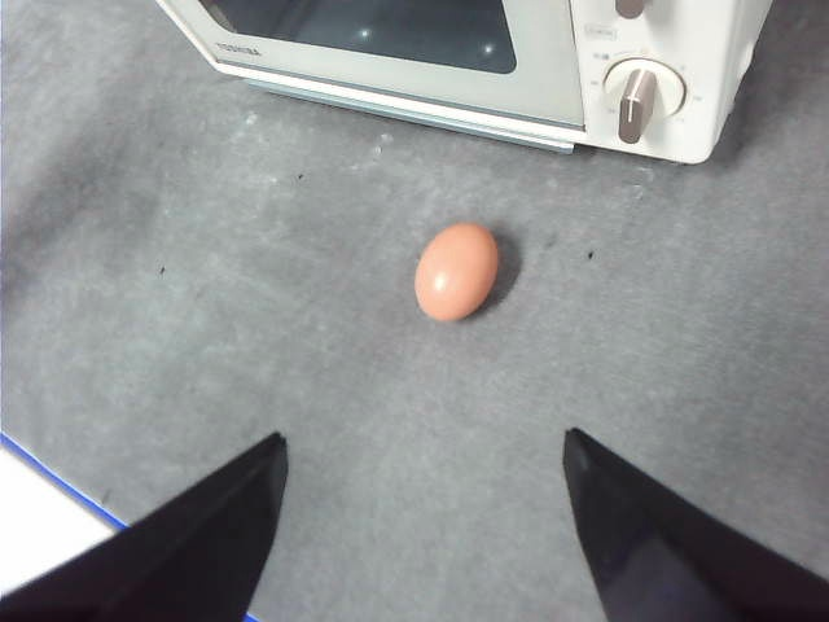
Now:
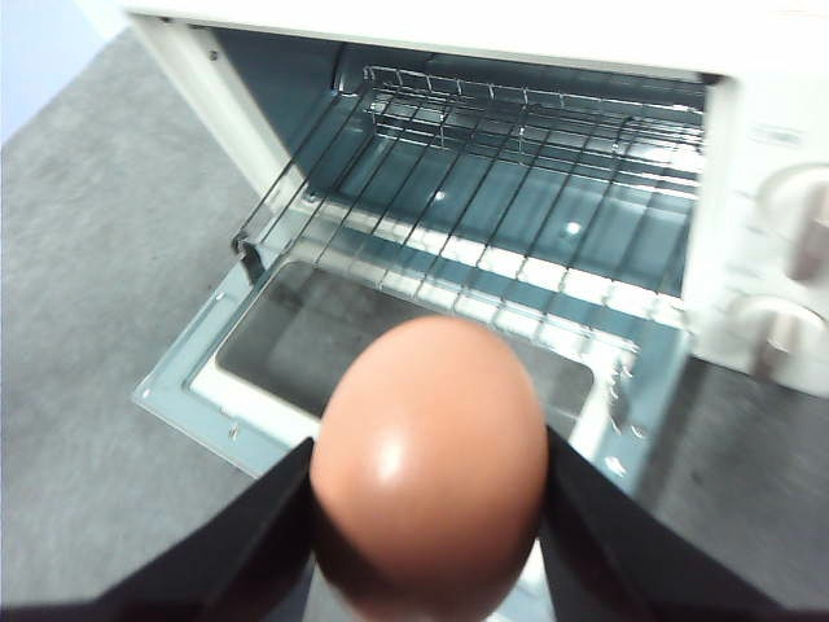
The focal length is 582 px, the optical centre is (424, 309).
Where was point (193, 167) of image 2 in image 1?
[136, 33]
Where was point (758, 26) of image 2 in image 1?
out of view
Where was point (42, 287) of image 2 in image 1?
[7, 160]
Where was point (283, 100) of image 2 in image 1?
out of view
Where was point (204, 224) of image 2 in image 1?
[150, 85]
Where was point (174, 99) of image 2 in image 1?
out of view
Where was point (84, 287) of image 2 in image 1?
[46, 155]
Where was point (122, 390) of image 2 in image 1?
[90, 241]
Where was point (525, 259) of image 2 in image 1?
[434, 67]
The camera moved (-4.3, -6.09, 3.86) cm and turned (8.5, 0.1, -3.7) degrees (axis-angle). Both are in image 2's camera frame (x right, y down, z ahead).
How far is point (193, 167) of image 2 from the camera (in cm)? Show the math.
Same point in image 1: (136, 33)
Lens distortion: small
Corrected for the turn = (136, 33) rotated by (-8.5, -0.1, 3.7) degrees = (166, 116)
Shift in y = 116 − 167 = -51 px
Pixels from centre = 116 − 309 = -193 px
Depth = (focal length × move down − pixels from centre × move ahead) / shift = (582 × (-6.09) − (-193) × 3.86) / (-51) = (-3544.38 − (-744.98)) / (-51) = -2799.4 / (-51) = 54.9 cm
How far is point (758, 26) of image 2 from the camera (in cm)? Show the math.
Same point in image 1: out of view, so can't triangulate
Depth ≈ 16.2 cm
